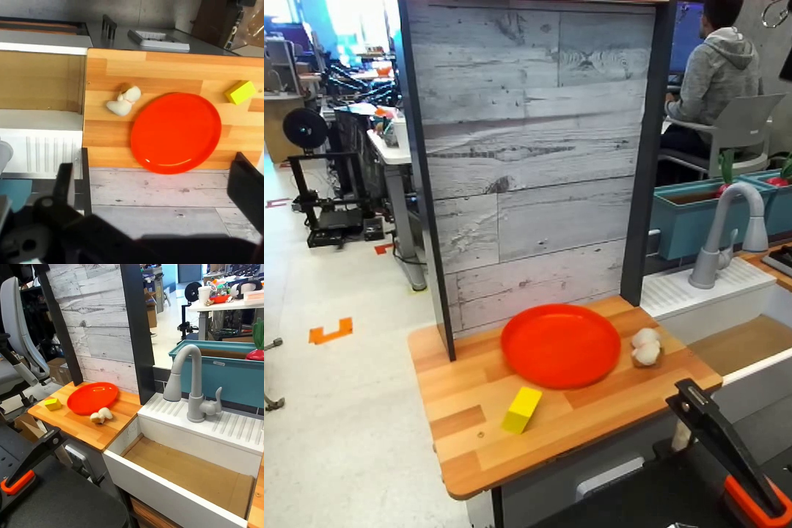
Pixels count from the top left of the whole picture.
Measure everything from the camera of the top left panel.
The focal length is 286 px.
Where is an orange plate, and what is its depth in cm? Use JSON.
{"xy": [176, 132], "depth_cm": 59.1}
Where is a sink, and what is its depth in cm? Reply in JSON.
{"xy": [6, 117], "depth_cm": 62.1}
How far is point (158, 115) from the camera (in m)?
0.568
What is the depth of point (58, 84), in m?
0.626
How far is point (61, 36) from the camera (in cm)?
63.2
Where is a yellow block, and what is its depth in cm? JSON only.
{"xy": [240, 92], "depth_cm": 55.0}
